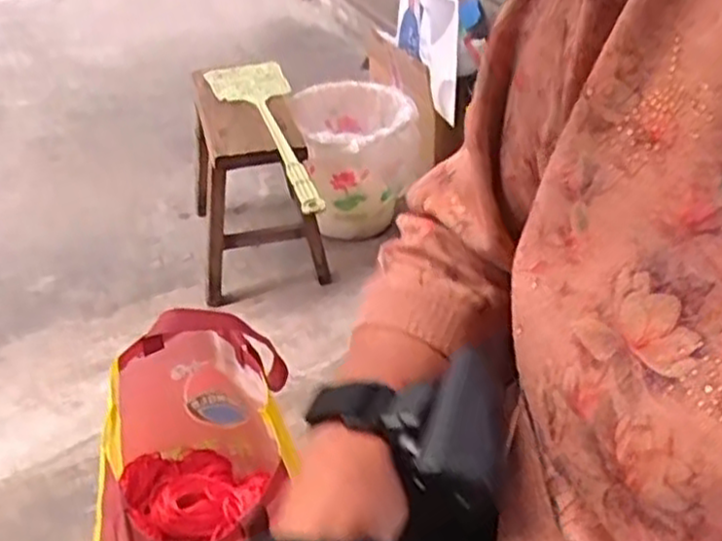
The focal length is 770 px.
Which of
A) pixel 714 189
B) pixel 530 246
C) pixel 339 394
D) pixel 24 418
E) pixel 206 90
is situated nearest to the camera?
pixel 714 189

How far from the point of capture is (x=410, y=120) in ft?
4.06

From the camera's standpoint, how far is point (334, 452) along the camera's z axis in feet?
1.05

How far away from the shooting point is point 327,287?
51.00 inches

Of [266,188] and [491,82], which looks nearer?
[491,82]

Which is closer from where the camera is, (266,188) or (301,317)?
(301,317)

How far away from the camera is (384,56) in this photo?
1395mm

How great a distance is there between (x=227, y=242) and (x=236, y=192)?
221 mm

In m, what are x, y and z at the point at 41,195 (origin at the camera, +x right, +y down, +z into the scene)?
(-0.610, -0.144, 1.470)

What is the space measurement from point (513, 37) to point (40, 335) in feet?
3.53

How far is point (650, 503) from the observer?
0.807 ft

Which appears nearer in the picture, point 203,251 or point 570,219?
point 570,219

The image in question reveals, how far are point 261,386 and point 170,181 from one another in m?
0.83

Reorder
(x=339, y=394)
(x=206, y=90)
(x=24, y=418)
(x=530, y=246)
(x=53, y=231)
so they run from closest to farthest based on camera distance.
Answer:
(x=530, y=246) → (x=339, y=394) → (x=24, y=418) → (x=206, y=90) → (x=53, y=231)

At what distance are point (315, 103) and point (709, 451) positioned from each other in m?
1.14

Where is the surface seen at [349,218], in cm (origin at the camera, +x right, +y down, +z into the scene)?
(-1.9, -9.0, 133.6)

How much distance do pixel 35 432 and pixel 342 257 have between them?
1.761 feet

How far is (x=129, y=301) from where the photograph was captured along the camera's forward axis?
124.9cm

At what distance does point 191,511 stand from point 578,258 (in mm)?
607

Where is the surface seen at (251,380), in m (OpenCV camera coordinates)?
(-0.110, 0.111, 0.771)

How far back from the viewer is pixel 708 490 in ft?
0.74

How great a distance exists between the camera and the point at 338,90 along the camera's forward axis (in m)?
1.32

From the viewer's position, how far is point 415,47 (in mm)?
1328
